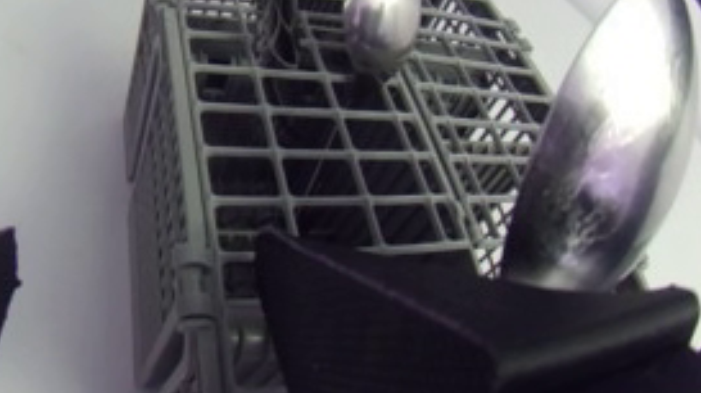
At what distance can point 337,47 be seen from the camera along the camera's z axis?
200 millimetres

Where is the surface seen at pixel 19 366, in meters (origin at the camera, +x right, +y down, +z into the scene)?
(-0.120, 0.071, 0.193)

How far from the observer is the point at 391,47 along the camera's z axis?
192mm

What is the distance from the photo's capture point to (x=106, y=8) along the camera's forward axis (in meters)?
0.322

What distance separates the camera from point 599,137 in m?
0.106

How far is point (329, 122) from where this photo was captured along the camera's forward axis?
18.4 centimetres

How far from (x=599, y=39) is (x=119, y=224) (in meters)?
0.213

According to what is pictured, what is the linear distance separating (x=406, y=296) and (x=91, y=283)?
7.59 inches

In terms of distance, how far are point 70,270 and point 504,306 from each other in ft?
0.676

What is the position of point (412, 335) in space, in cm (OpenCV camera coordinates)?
(0.8, 1.6, 6.8)

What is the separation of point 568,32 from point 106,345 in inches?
20.51

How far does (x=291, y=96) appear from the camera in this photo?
7.41 inches

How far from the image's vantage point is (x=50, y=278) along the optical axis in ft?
0.716

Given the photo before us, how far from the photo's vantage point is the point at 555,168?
0.110 meters

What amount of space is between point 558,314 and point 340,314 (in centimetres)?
3.4

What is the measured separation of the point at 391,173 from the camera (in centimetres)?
18.5

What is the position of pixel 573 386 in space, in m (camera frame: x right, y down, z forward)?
(0.023, 0.019, 0.053)
